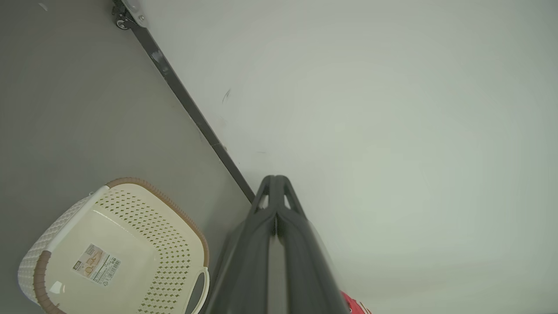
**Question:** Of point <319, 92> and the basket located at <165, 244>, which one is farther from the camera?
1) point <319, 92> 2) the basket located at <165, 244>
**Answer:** 1) point <319, 92>

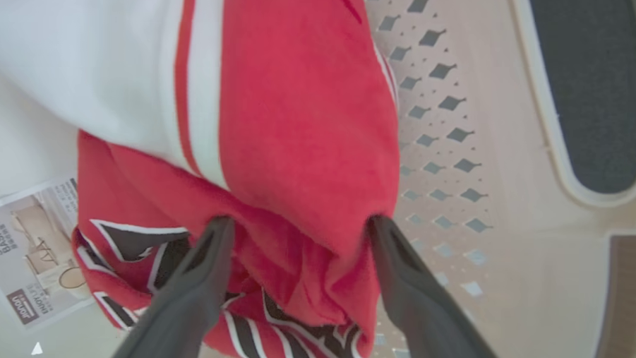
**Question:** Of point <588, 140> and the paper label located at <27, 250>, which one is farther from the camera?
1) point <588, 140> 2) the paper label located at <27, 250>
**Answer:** 1) point <588, 140>

